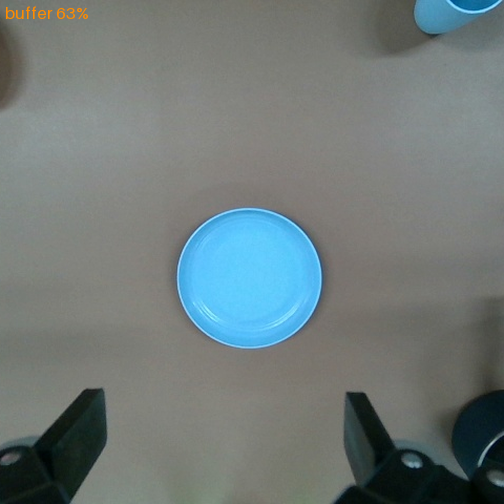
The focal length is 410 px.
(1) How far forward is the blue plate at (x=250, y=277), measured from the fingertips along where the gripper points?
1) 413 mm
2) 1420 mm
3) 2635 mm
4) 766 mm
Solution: 1
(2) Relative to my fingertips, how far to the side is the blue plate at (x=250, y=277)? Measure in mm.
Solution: Right by 7 mm
